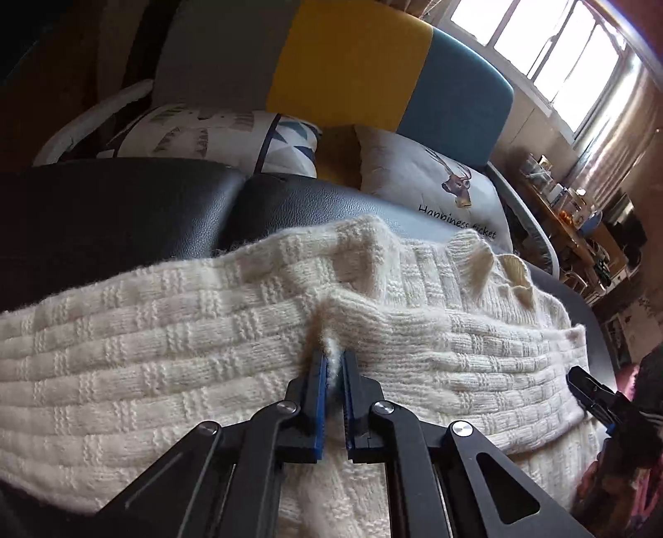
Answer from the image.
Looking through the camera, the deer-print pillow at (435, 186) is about 54 cm away.
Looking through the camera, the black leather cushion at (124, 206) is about 15 cm away.
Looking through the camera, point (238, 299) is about 12 cm away.
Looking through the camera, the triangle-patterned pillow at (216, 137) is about 39 cm away.
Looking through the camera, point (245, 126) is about 42 cm away.
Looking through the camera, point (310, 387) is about 9 cm away.
